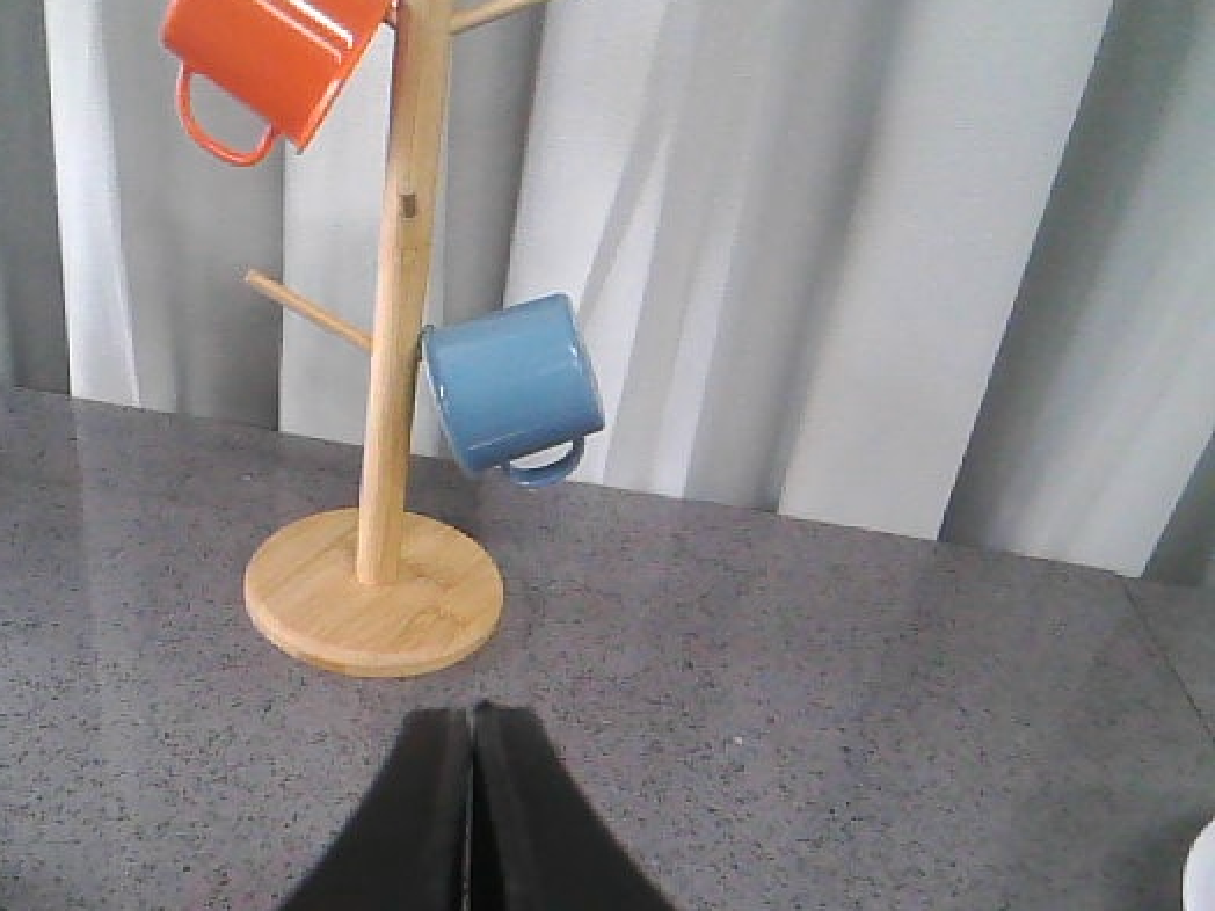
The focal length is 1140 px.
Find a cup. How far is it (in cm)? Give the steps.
Position in the image: (511, 379)
Opposite edges: (440, 418), (595, 377)
Span in pixels = √((595 - 440)² + (418 - 377)²) = 160 px
Real span ≈ 6.9 cm
Depth = focal length × real span / span in pixels = 1140 × 6.9 / 160 = 49.2 cm
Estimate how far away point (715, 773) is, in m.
0.508
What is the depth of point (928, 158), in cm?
57.5
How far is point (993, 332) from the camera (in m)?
0.615
